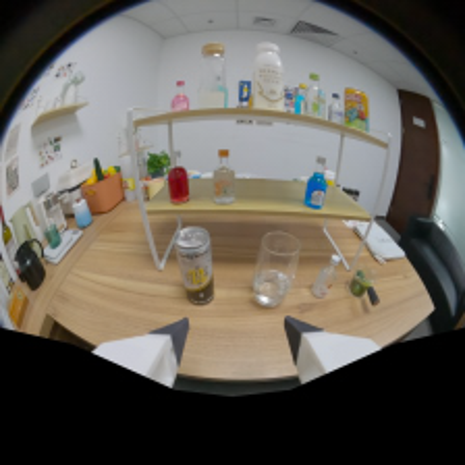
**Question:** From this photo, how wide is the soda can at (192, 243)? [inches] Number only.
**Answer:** 1.8

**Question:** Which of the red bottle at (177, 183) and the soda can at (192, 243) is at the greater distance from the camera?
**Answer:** red bottle

